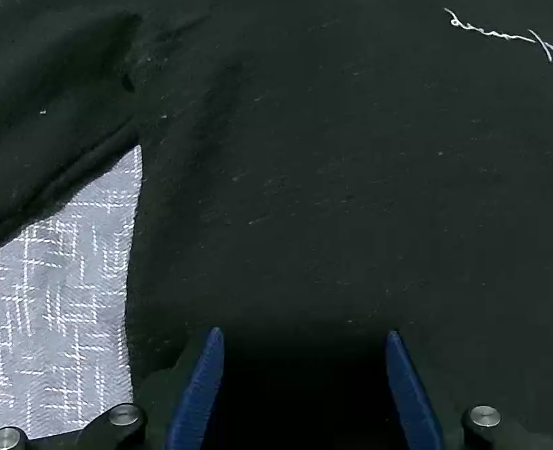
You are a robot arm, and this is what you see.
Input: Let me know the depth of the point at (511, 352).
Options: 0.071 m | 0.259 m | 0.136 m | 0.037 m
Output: 0.136 m
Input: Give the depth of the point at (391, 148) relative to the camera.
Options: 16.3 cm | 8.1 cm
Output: 16.3 cm
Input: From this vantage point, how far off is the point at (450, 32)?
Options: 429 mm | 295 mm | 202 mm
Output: 202 mm
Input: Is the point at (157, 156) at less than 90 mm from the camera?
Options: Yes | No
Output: No
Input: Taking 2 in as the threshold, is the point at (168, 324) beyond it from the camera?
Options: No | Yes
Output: Yes
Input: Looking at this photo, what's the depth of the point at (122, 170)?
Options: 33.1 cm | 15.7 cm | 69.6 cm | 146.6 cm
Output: 15.7 cm
